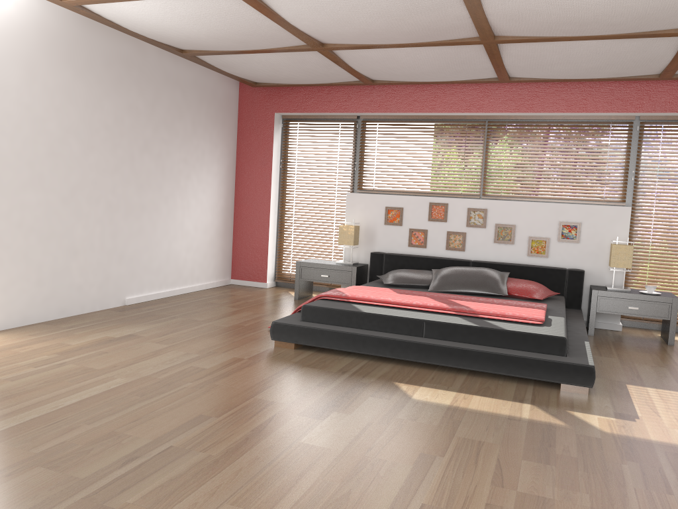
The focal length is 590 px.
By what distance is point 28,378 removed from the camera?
3.27 meters

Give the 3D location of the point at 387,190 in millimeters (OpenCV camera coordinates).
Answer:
(550, -732, 6723)

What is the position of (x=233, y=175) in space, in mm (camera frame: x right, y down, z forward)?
(-1289, -966, 7169)

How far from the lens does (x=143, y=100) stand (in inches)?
218

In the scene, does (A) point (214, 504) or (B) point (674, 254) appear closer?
(A) point (214, 504)

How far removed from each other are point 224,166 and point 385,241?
7.01 feet

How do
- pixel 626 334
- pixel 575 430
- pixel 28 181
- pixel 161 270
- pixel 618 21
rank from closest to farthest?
pixel 575 430
pixel 618 21
pixel 28 181
pixel 626 334
pixel 161 270

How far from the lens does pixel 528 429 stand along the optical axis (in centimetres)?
294

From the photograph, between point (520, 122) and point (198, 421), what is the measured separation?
15.7 ft

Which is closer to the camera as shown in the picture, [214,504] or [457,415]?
[214,504]

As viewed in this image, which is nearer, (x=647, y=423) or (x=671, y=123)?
(x=647, y=423)

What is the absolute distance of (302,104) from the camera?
684 cm

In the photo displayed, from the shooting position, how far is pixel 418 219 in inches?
249

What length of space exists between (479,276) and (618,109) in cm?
216

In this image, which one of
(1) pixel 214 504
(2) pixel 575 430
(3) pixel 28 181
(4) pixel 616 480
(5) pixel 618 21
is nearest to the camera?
(1) pixel 214 504

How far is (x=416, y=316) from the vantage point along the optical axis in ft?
13.6

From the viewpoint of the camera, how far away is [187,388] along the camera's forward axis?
129 inches

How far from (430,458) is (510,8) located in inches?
109

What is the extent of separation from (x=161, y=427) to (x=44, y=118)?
117 inches

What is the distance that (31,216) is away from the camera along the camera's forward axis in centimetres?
448

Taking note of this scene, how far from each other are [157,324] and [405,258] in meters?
2.66

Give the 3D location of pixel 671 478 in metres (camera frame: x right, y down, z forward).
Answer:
(1.40, 0.94, 2.46)

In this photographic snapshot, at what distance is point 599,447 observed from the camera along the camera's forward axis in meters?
2.76
